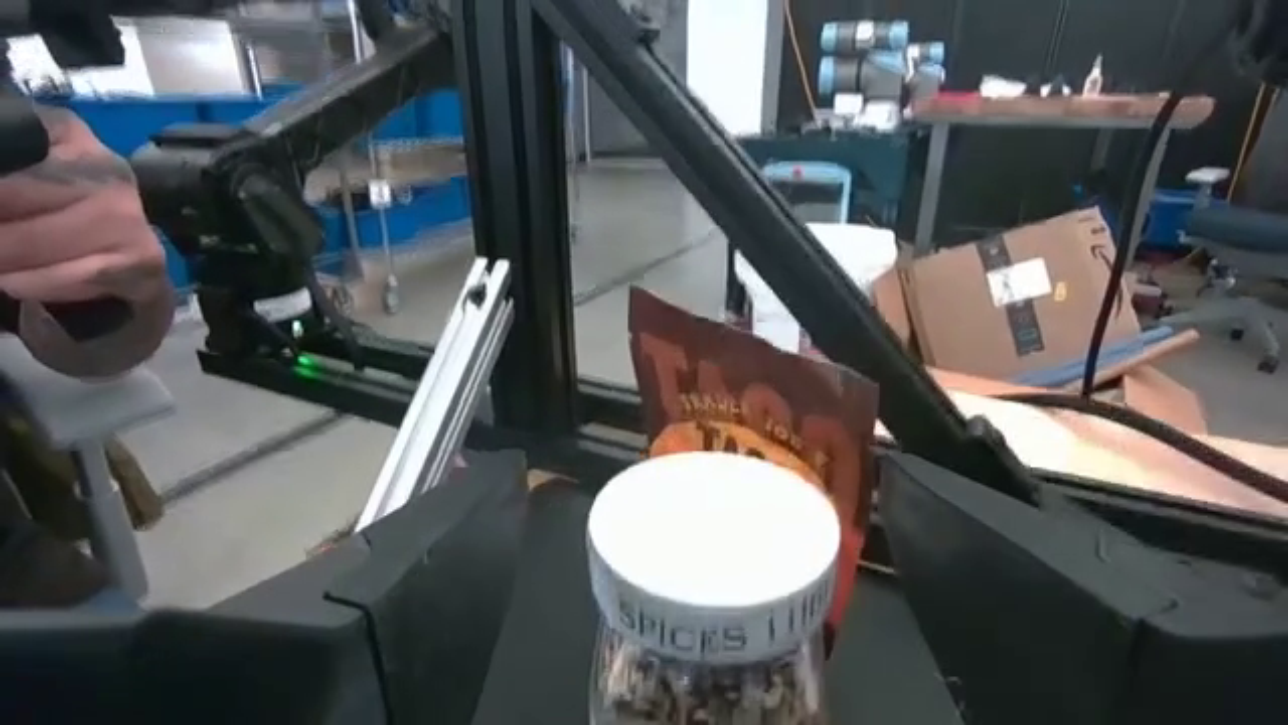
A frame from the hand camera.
The white lid seen at 713,530 and the orange taco sachet seen at 745,399: distance in centimeters? Leave out the unit.
Answer: 5.8
How wide must the gripper open to fit around the white lid seen at 713,530 in centimeters? Leave out the unit.
Answer: 4.1
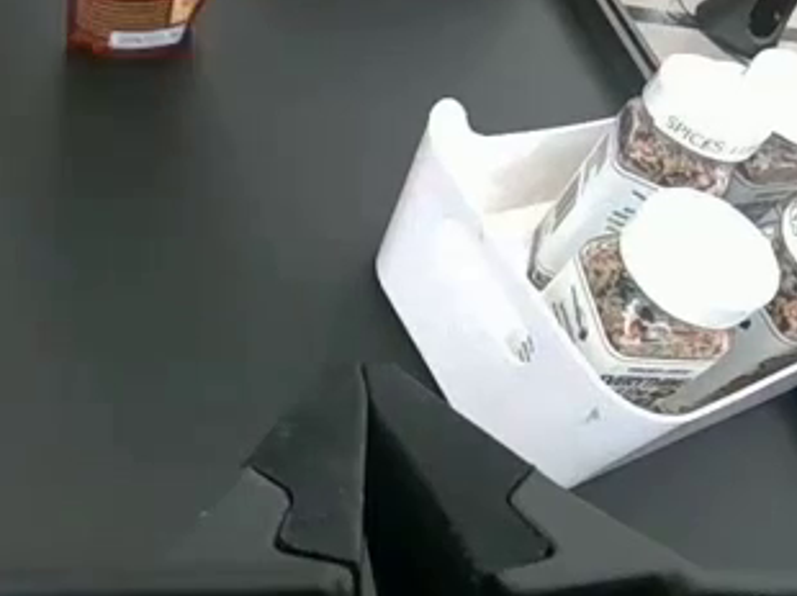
The white lid seen at 698,253 and the jar seen at 651,296: distance in centimeters? Leave out the unit.
Answer: 2.0
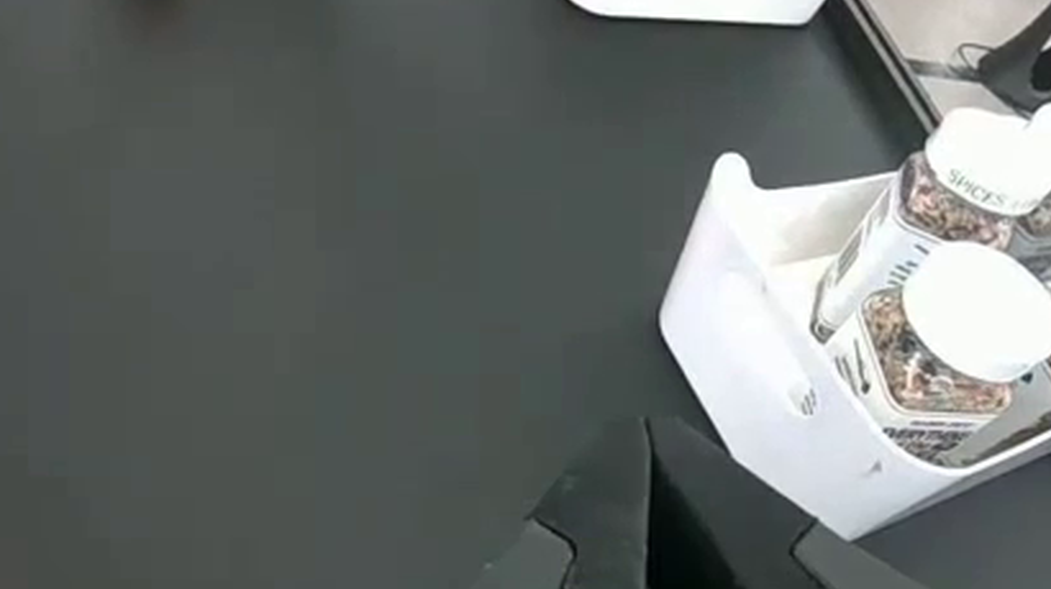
The white lid seen at 980,311 and the jar seen at 934,349: distance in centimeters? Leave out the unit.
Answer: 1.9
